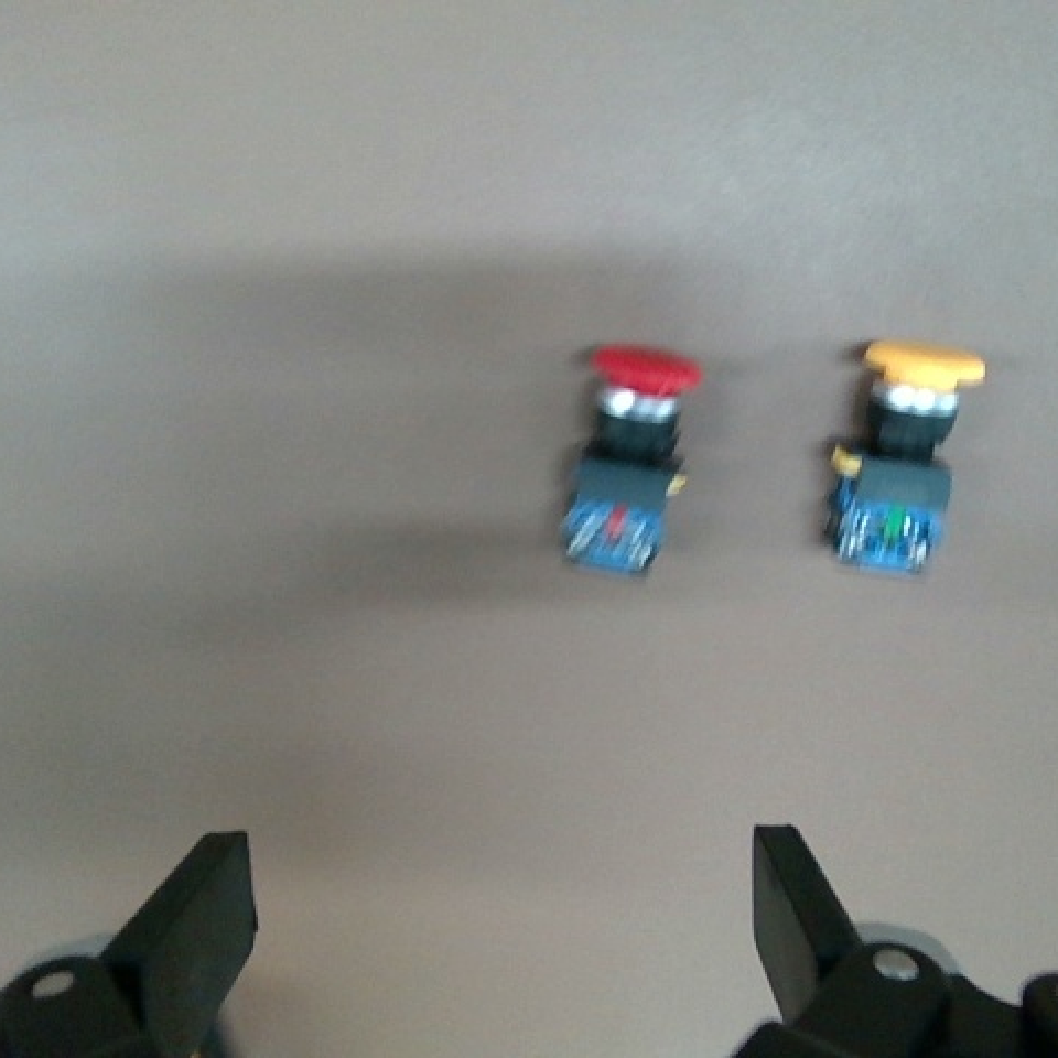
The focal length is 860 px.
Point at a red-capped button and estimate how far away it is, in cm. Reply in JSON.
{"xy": [644, 369], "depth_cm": 28.8}
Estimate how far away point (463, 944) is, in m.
0.405
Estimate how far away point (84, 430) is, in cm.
33.7
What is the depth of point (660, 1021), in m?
0.412
